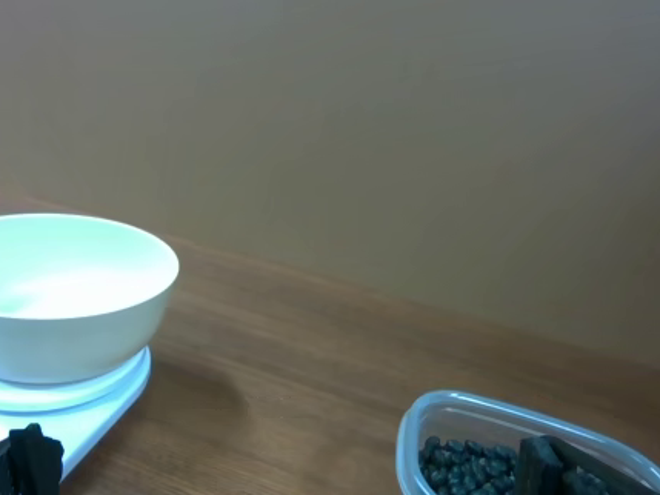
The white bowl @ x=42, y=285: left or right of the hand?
Left
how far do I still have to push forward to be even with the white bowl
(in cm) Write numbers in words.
Twenty-nine centimetres
